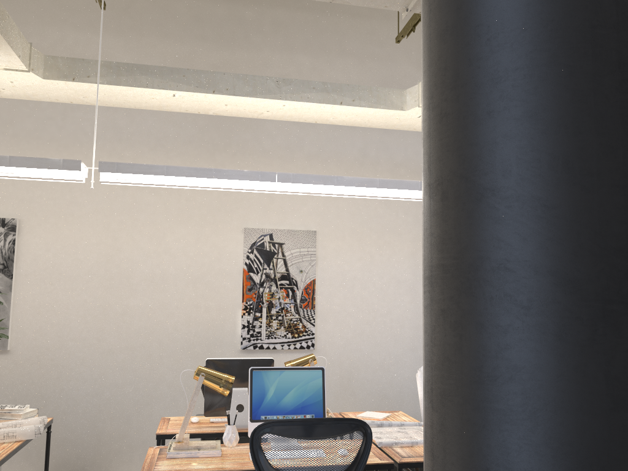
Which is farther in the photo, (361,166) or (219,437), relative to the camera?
(361,166)

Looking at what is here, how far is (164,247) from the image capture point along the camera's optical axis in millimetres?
5232

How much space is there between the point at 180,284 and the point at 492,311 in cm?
449

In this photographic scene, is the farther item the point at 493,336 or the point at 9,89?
the point at 9,89

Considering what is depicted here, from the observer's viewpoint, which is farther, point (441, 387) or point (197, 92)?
point (197, 92)

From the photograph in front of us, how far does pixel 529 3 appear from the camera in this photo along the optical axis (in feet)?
3.50

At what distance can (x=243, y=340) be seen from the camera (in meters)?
5.24

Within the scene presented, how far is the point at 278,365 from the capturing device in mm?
5338

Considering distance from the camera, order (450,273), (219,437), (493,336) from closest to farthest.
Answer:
1. (493,336)
2. (450,273)
3. (219,437)

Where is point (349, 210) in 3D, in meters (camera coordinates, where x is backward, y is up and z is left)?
(-5.64, 0.34, -0.37)

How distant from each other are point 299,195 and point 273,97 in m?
1.64

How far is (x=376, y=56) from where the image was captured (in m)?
5.87

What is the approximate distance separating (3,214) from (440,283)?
4935 mm

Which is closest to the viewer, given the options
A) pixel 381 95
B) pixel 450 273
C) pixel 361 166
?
pixel 450 273

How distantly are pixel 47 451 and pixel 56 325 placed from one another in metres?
1.37

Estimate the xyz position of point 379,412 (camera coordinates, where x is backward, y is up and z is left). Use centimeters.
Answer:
(-444, -138, -53)

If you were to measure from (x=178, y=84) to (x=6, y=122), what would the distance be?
2.23 meters

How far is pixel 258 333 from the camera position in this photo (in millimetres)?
5281

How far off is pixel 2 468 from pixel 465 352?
509 cm

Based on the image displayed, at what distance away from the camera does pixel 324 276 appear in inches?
217

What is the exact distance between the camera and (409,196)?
4075 millimetres

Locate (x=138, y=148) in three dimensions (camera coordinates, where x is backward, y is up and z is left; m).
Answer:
(-5.28, 0.93, 1.70)

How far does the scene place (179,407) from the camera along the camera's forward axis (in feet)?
16.8
